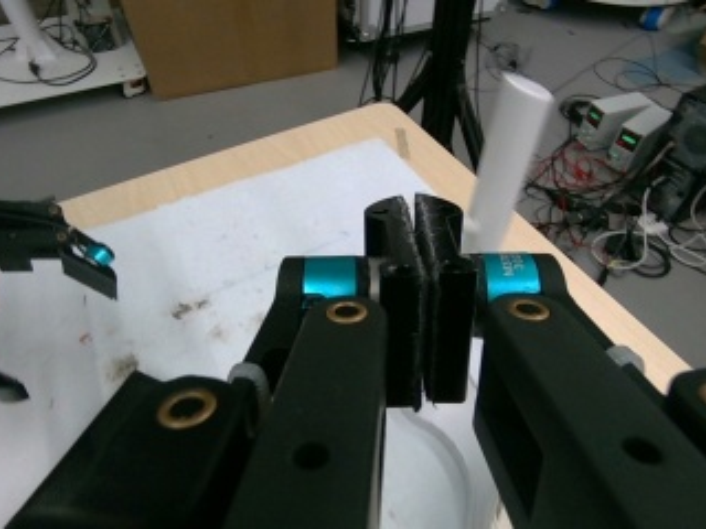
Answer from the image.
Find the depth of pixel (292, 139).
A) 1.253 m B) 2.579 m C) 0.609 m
C)
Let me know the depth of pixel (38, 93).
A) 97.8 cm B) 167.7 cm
B)
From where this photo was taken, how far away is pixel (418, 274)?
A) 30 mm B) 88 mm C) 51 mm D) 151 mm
B)
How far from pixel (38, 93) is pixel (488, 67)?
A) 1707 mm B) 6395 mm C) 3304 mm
A)
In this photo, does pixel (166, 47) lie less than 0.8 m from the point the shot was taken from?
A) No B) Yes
A)
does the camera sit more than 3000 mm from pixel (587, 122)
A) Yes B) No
B)
